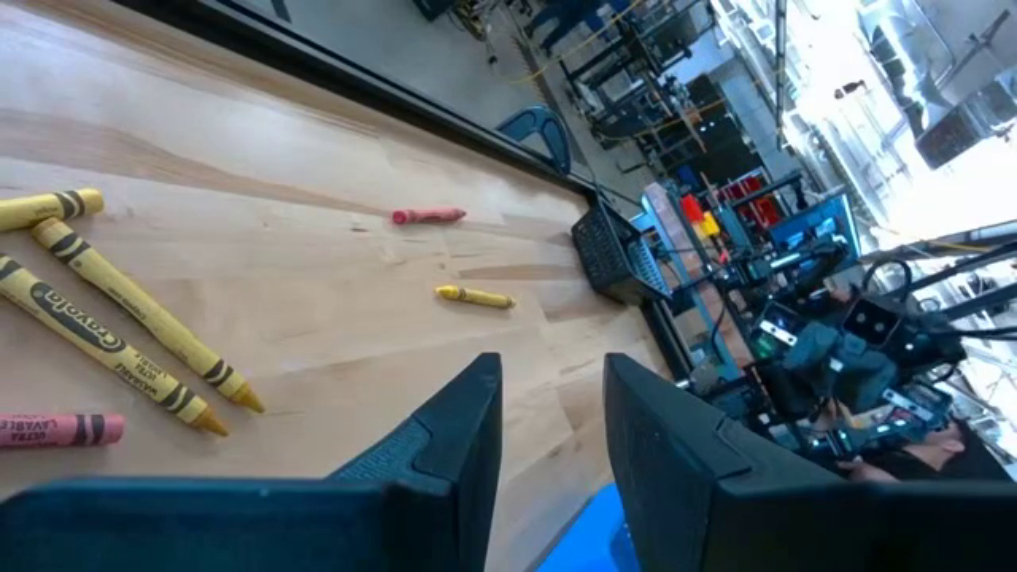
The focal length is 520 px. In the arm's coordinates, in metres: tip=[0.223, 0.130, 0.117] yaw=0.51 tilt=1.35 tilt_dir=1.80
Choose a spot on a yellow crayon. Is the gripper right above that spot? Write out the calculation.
Yellow crayon: pixel (54, 235)
Going straight down, the gripper lands at: (211, 549)
Gap right in the picture ≈ -0.092 m
Gap up in the picture ≈ 0.064 m
Picture right, in the arm's axes = (cos(yaw), sin(yaw)) = (cos(0.51), sin(0.51)) = (0.873, 0.488)
Picture up, in the arm's axes = (-sin(yaw), cos(yaw)) = (-0.488, 0.873)
Move = gap right × picture right + gap up × picture up = -0.092 × (0.873, 0.488) + 0.064 × (-0.488, 0.873) = (-0.112, 0.011) m
Target = tip + move = (0.223, 0.130) + (-0.112, 0.011) = (0.111, 0.141) m
Length of the move = √((-0.112)² + 0.011²) = 0.113 m
Lined up (within 0.02 m)? 0.113 ≥ 0.02, so no
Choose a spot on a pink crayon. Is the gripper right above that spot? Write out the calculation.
Pink crayon: pixel (26, 429)
Going straight down, the gripper lands at: (211, 549)
Gap right in the picture ≈ -0.063 m
Gap up in the picture ≈ 0.008 m
Picture right, in the arm's axes = (cos(yaw), sin(yaw)) = (cos(0.51), sin(0.51)) = (0.873, 0.488)
Picture up, in the arm's axes = (-sin(yaw), cos(yaw)) = (-0.488, 0.873)
Move = gap right × picture right + gap up × picture up = -0.063 × (0.873, 0.488) + 0.008 × (-0.488, 0.873) = (-0.059, -0.024) m
Target = tip + move = (0.223, 0.130) + (-0.059, -0.024) = (0.164, 0.106) m
Length of the move = √((-0.059)² + (-0.024)²) = 0.064 m
Lined up (within 0.02 m)? 0.064 ≥ 0.02, so no
